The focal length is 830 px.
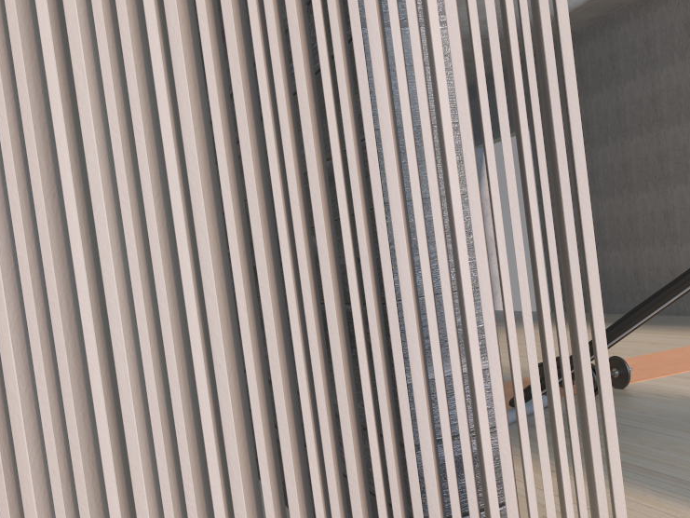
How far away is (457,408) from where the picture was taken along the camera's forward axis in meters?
1.12

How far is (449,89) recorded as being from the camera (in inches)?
66.7

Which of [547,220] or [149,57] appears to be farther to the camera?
[547,220]

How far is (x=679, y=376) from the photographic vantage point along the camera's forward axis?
430cm

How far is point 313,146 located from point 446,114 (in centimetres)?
19

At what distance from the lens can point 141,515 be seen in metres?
0.98

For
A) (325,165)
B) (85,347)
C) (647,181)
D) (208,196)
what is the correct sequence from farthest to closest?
(647,181) → (325,165) → (208,196) → (85,347)

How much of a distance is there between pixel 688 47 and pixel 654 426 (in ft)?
14.3

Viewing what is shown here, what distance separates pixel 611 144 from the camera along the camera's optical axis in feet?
25.3

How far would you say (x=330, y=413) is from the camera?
108 centimetres

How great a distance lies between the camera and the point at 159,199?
102 centimetres

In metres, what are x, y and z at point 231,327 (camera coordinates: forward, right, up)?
(1.05, -0.14, -0.09)

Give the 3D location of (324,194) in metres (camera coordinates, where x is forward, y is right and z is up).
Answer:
(1.09, -0.03, 0.08)

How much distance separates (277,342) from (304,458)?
168 millimetres

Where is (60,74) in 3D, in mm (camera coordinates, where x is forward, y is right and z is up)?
(987, -329, 214)

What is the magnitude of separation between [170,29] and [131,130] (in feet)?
0.43

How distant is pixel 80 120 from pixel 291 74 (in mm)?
1219

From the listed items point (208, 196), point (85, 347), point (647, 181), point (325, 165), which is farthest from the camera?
point (647, 181)

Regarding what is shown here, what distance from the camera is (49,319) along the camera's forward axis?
3.23ft

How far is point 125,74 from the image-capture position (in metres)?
1.04

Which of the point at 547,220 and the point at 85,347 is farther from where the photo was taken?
the point at 547,220

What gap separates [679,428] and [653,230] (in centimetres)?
439

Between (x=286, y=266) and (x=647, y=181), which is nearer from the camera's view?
(x=286, y=266)
